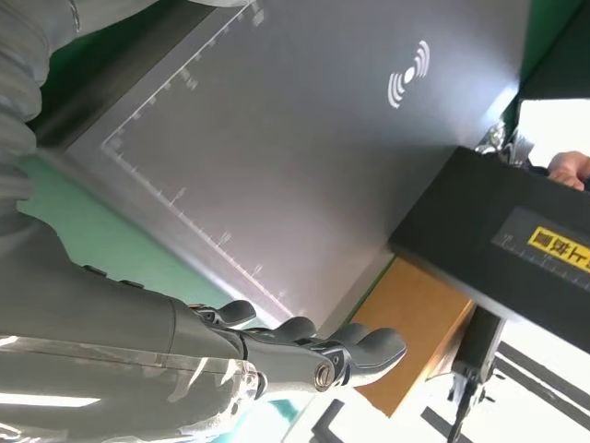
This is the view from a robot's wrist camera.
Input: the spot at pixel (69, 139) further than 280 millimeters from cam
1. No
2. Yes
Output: 1. No
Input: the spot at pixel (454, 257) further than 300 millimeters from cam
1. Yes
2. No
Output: 1. Yes
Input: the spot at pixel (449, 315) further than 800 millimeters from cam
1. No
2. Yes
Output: 1. No
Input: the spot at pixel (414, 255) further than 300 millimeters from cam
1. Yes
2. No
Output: 1. Yes
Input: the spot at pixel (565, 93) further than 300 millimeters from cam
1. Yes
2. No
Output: 1. Yes
